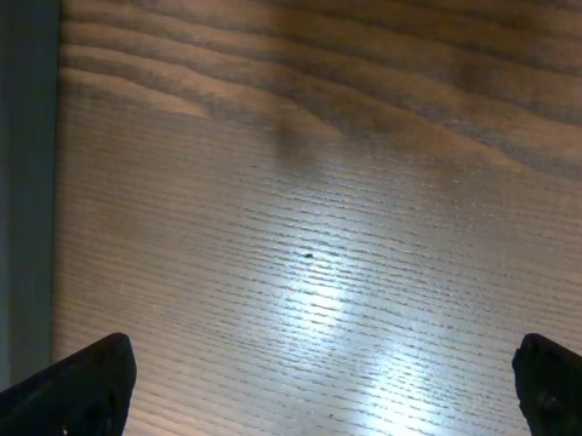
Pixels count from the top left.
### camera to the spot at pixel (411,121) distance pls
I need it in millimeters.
157

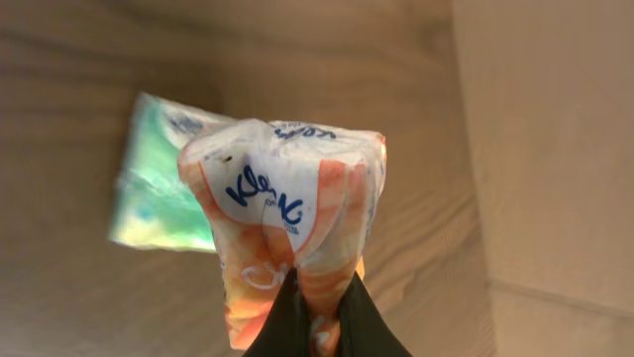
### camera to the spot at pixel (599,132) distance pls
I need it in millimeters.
402

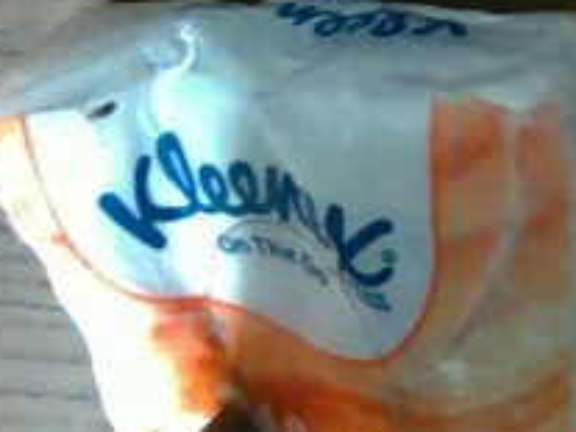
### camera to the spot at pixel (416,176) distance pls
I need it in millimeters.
67

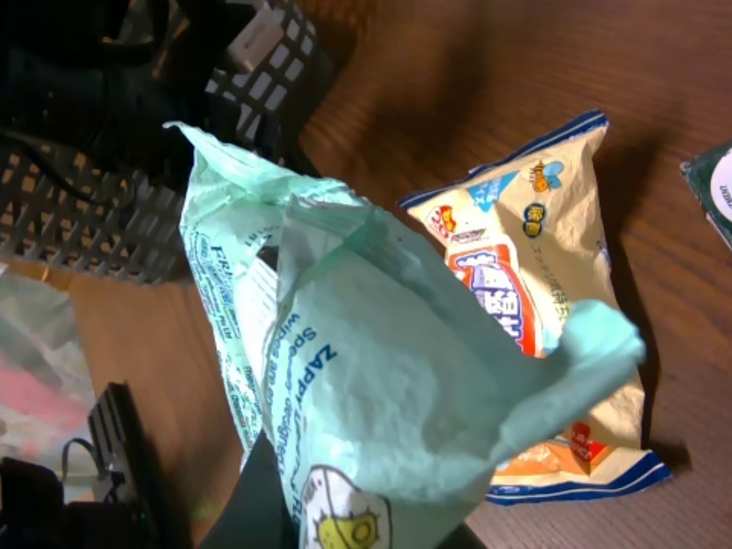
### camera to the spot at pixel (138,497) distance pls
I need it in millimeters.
463

